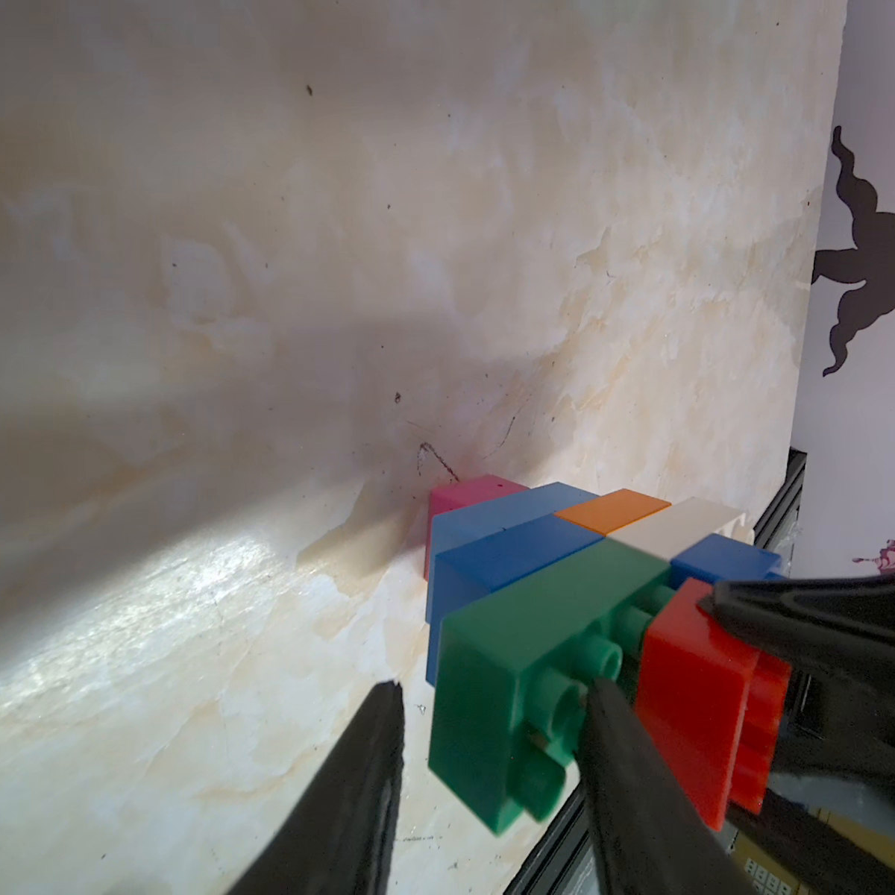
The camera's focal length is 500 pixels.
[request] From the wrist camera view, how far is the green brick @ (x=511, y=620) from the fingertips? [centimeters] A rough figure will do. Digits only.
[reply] 2
